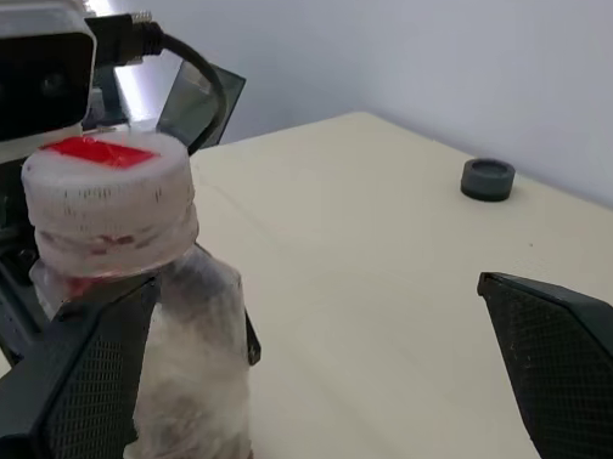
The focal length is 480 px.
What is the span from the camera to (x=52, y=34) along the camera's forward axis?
0.437 ft

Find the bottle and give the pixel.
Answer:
[162,366]

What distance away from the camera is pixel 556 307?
8.0 cm

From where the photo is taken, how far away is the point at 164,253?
11.5cm

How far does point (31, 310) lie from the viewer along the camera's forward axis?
0.131 metres

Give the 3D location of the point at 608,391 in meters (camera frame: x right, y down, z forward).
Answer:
(0.041, 0.022, 0.068)

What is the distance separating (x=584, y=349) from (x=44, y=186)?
107 mm

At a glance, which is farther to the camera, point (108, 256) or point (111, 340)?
point (108, 256)

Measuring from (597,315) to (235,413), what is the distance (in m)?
0.114

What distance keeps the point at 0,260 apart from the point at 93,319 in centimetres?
9.4

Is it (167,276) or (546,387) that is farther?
(167,276)

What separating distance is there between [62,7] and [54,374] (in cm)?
12.3

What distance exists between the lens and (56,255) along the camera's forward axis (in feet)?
0.358

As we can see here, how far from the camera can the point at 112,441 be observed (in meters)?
0.072

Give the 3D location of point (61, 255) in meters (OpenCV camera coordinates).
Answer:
(-0.058, 0.006, 0.109)

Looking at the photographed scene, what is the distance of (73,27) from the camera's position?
0.137m

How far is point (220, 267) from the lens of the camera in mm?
135

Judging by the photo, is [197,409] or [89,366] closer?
[89,366]
